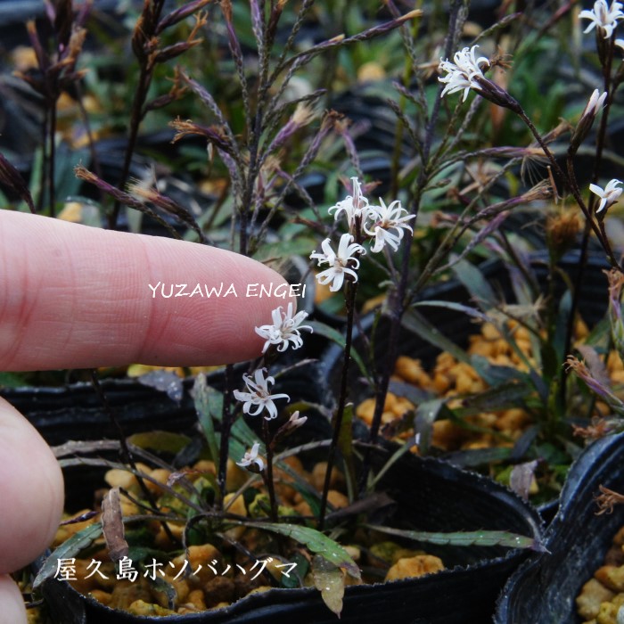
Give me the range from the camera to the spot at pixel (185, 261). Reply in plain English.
The estimated depth of the spot at pixel (185, 261) from the camera is 173 mm.
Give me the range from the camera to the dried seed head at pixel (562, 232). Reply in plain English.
The estimated depth of the dried seed head at pixel (562, 232) from the camera is 209 mm.
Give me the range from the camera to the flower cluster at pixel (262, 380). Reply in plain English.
The estimated depth of the flower cluster at pixel (262, 380) from the camera is 170 mm.
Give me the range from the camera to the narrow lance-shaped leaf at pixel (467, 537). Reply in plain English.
The estimated depth of the narrow lance-shaped leaf at pixel (467, 537) from the camera is 188 mm.
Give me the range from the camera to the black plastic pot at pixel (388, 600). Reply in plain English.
The estimated depth of the black plastic pot at pixel (388, 600) from the camera is 178 mm.
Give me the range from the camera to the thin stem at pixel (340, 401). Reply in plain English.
The estimated depth of the thin stem at pixel (340, 401) from the camera is 178 mm.
